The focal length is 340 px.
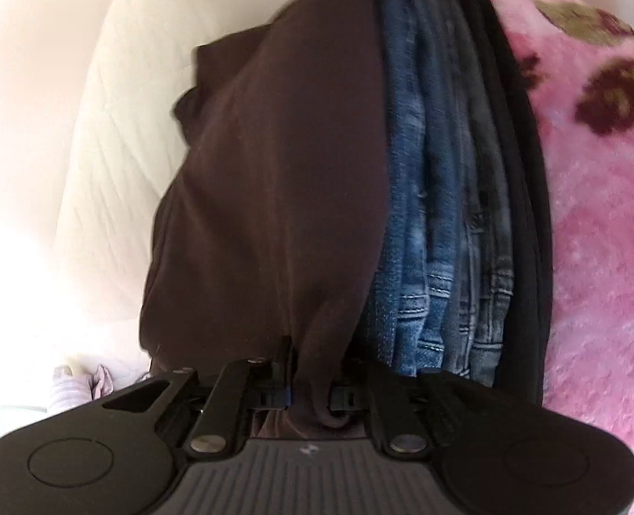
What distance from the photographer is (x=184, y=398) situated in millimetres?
80

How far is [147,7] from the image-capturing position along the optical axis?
0.24 metres

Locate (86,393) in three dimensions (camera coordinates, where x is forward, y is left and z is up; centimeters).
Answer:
(48.6, 42.3, -24.9)

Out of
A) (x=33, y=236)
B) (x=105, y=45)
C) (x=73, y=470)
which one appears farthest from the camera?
(x=33, y=236)

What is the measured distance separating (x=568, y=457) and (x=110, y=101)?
0.42m

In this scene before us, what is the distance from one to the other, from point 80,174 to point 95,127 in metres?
0.06

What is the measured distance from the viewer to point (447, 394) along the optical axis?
78 millimetres

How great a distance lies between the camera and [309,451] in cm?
6.0

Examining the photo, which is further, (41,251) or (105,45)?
(41,251)

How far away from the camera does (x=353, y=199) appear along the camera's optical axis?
0.343ft

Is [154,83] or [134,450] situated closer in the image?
[134,450]

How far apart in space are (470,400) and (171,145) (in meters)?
0.35

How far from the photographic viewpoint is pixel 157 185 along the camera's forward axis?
34.6 centimetres

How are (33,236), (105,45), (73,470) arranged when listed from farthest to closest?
1. (33,236)
2. (105,45)
3. (73,470)

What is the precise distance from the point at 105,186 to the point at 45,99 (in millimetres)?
144

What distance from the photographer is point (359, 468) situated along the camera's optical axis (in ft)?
0.18

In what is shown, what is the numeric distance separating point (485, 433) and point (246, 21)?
35.0cm

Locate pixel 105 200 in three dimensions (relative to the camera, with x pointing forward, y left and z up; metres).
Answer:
(0.347, 0.251, 0.070)

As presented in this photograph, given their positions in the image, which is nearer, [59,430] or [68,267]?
[59,430]

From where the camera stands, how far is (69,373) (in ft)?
1.64

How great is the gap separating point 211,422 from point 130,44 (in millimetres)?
357

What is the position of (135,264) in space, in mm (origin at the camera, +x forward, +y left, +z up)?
(394, 233, -8)

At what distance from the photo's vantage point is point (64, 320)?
44.2 cm
